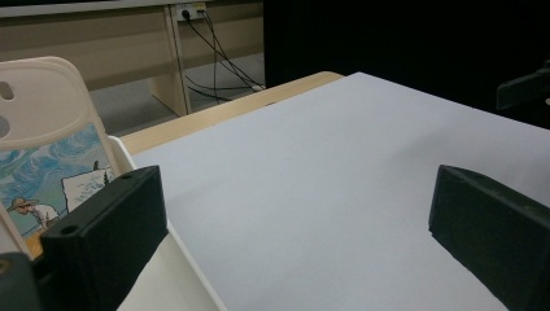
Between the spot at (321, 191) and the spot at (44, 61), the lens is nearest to the spot at (44, 61).
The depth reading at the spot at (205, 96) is 82.0 in.
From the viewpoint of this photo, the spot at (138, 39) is 56.9 in away.
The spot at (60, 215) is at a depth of 8.7 in.
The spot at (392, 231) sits 11.3 in from the camera.
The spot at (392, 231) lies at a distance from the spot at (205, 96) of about 77.7 in.
